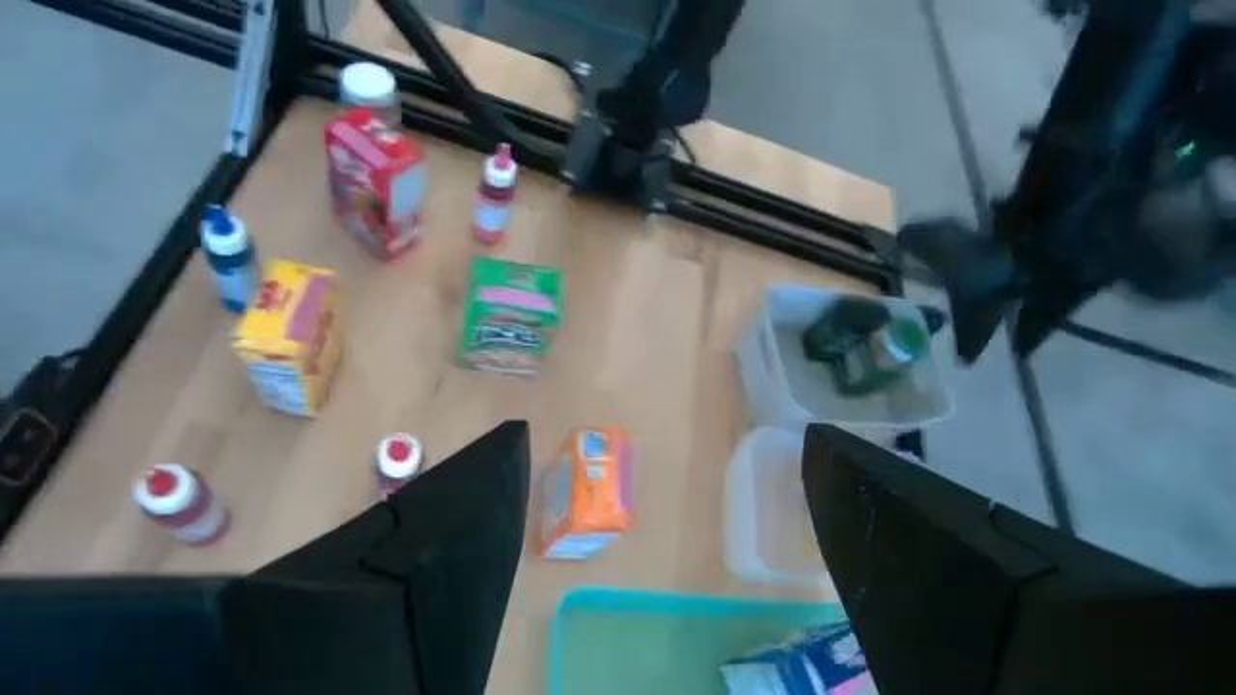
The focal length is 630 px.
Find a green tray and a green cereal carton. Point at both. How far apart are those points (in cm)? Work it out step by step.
Green tray: at (638, 639), depth: about 50.1 cm
Green cereal carton: at (512, 309), depth: about 48.1 cm
Offset across the image: about 28.0 cm
Depth offset = 50.1 - 48.1 = 2.0 cm
Total distance = sqrt(offset across the image^2 + depth offset^2) = sqrt(28.0^2 + 2.0^2) = 28.1 cm
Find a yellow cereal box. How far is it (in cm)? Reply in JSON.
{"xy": [284, 338], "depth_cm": 40.8}
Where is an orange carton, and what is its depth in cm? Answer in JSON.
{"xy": [586, 481], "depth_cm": 42.2}
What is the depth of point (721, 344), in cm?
67.2
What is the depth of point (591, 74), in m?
0.793
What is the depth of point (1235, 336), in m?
2.569
